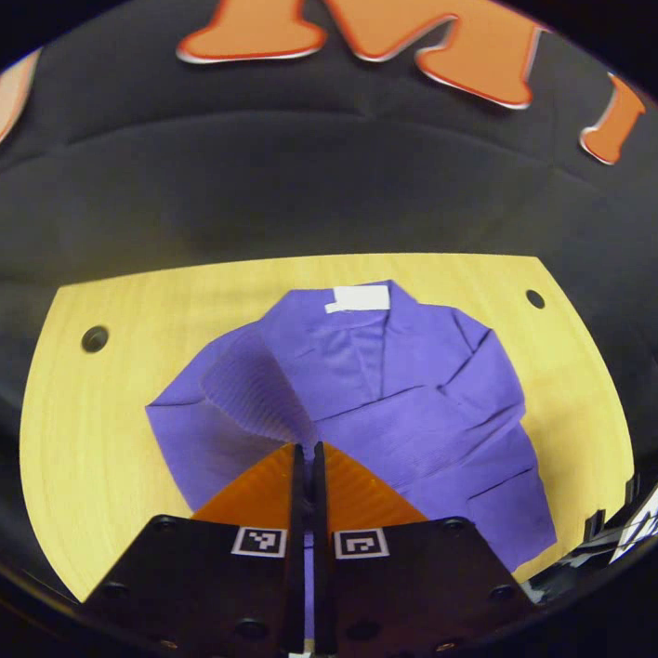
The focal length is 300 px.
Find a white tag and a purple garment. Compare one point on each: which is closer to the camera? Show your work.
White tag: pixel (357, 298), depth ≈ 49.6 cm
Purple garment: pixel (389, 382), depth ≈ 41.1 cm
Compare the depths: 41.1 < 49.6
Closer to the camera: purple garment
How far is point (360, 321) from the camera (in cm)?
47.5
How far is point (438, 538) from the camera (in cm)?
5.6
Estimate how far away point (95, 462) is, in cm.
31.3
